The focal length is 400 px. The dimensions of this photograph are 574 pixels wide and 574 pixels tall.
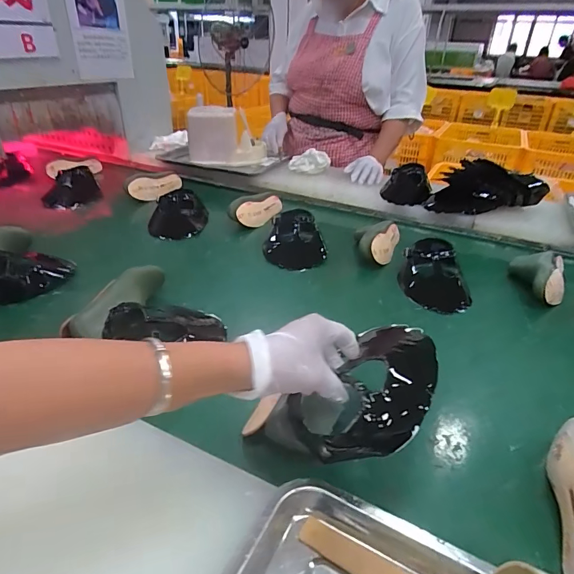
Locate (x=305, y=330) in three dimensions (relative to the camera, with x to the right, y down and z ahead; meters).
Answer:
(0.016, 0.038, 0.355)

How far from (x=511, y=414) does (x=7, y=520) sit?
22.36 inches

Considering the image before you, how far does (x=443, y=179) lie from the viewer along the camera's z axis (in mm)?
1059

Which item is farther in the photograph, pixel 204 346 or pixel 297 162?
pixel 297 162

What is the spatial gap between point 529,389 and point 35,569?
59.9 cm

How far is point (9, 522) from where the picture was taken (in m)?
0.353

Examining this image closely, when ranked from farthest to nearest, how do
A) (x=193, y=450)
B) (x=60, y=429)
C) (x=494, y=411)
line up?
(x=494, y=411)
(x=193, y=450)
(x=60, y=429)

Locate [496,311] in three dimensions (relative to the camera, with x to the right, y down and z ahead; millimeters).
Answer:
(375, 44, 724)

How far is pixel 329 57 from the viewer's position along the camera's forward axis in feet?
3.954

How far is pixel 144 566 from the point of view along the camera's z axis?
1.043ft

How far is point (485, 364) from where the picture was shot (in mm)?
612

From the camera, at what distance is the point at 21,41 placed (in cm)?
106.3

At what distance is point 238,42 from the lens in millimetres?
2403

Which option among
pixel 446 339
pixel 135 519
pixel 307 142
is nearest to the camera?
pixel 135 519

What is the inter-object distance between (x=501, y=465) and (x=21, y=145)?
196.1 cm

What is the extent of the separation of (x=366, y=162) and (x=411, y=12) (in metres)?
0.403

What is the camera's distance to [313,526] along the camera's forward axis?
343 millimetres

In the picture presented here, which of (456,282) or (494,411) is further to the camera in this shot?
(456,282)

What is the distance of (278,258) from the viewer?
0.866m

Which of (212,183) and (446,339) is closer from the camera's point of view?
(446,339)

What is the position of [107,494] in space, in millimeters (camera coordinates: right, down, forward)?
(-168, 193, 377)

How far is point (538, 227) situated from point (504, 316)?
38.3 centimetres

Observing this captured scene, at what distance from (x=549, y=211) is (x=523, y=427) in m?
0.679
